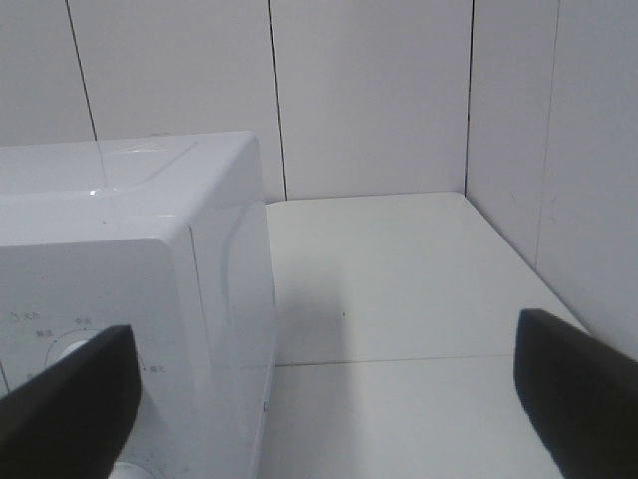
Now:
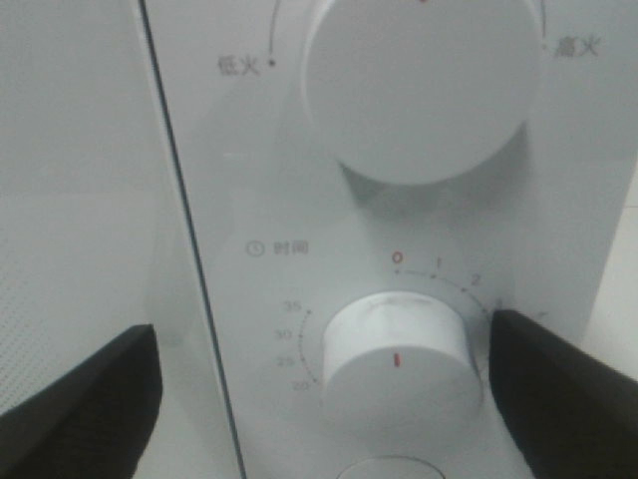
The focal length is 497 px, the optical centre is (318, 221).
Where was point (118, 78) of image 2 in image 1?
out of view
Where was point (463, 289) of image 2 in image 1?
[147, 460]
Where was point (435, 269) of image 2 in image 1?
[132, 452]
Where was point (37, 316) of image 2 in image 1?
out of view
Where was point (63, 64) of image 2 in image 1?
out of view
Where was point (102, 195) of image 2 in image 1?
out of view
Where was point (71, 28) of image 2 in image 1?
out of view
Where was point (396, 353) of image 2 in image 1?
out of view
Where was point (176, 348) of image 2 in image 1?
out of view
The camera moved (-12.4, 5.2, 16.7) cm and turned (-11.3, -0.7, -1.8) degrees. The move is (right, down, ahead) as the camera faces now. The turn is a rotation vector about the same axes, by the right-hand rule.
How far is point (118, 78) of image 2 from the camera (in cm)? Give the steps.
Same point in image 1: out of view, so can't triangulate
Estimated depth ≈ 9.6 cm
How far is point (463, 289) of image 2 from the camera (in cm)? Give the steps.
Same point in image 1: (147, 460)
Lens distortion: small
Without the rotation = (147, 460) rotated by (11.3, 0.7, 1.8) degrees = (160, 343)
Parallax in x = 160 − 463 = -303 px
Pixels from centre = 160 − 318 = -158 px
Depth = (focal length × move right − pixels from centre × move ahead) / parallax = (497 × (-12.4) − (-158) × 16.7) / (-303) = (-6162.8 − (-2638.6)) / (-303) = -3524.2 / (-303) = 11.6 cm
